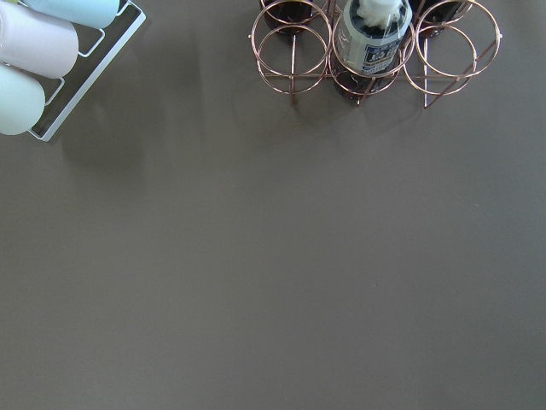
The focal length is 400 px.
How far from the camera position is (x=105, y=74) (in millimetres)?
551

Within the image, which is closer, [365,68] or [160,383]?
[365,68]

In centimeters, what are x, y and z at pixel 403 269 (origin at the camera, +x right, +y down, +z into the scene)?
(16.9, 8.1, 51.7)

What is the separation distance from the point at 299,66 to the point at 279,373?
41.0 centimetres

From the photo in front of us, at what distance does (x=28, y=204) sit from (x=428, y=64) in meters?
0.560

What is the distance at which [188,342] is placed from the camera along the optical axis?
52.8 centimetres

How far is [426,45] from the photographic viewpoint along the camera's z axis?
530 mm

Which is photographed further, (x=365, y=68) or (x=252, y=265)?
(x=252, y=265)

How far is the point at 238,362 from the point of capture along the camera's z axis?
0.523 metres

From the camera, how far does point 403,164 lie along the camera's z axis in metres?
0.523

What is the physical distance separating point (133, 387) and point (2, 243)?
26.8 centimetres

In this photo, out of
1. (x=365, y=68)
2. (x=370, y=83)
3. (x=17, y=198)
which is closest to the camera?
(x=365, y=68)

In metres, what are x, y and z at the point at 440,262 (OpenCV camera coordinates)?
(0.217, 0.072, 0.515)

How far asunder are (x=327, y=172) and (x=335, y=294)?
0.525 ft

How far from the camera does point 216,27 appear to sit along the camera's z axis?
54.6 cm

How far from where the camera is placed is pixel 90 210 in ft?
1.783

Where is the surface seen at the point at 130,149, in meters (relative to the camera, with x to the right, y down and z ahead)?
(-0.197, -0.080, 0.545)

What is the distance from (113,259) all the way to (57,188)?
0.413ft

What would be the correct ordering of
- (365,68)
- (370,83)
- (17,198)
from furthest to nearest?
1. (17,198)
2. (370,83)
3. (365,68)

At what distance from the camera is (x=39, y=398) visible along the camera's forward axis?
535 mm

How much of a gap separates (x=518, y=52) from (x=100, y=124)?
1.871 feet

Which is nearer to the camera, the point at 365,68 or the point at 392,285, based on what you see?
the point at 365,68

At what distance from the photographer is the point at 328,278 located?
522 mm
